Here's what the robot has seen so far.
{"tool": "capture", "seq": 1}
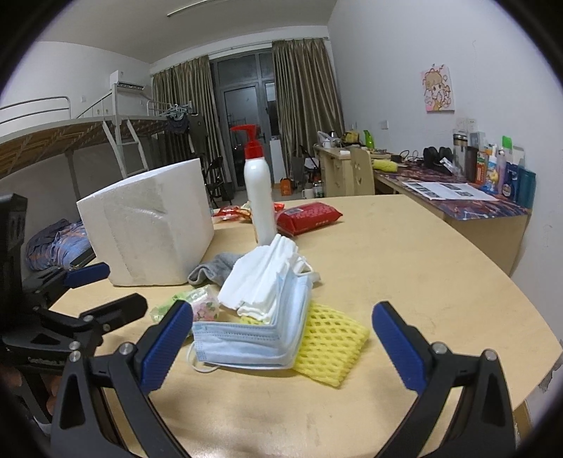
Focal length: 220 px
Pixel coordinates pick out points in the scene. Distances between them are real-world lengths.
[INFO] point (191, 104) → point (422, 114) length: 331cm
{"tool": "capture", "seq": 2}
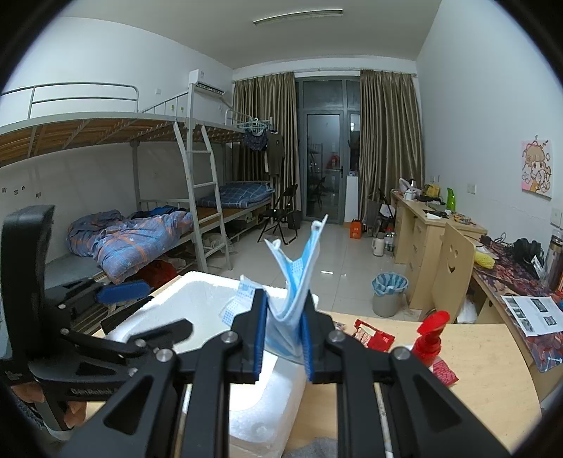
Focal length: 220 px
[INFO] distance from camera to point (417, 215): 140cm
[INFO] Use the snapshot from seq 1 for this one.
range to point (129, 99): 221cm
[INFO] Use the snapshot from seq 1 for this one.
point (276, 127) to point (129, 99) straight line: 255cm
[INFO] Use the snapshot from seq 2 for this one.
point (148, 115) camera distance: 111cm
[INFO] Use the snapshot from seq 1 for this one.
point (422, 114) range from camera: 101cm
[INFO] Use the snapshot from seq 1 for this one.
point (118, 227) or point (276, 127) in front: point (118, 227)
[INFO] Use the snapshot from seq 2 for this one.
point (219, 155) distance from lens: 327cm
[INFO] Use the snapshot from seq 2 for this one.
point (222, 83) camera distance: 289cm
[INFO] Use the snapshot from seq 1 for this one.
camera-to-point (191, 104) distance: 280cm
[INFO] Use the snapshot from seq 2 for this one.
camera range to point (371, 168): 289cm
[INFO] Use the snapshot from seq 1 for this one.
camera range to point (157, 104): 277cm
